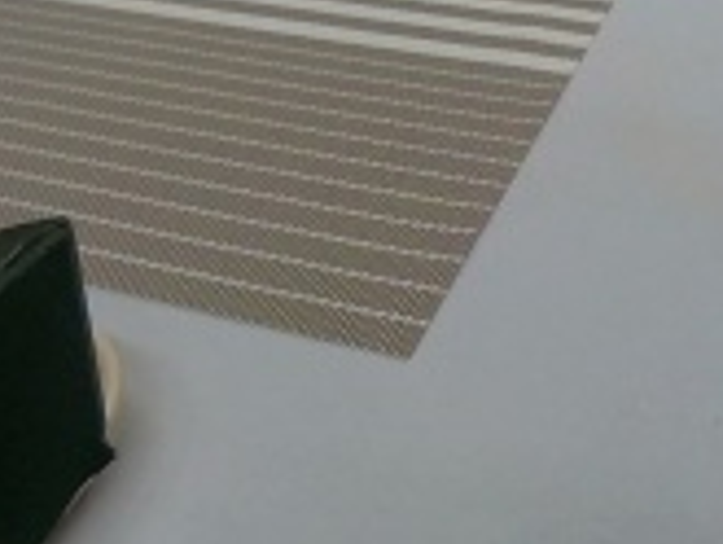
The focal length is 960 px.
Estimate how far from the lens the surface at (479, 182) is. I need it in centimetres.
I'd estimate 28.0 centimetres.
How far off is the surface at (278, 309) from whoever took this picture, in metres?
It's about 0.243 metres away.
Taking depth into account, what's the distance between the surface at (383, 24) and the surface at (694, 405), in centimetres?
Roughly 22.2 centimetres.
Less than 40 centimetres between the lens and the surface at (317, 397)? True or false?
true
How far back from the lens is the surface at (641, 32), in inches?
Looks like 14.0 inches.
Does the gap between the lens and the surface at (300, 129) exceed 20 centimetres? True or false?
true
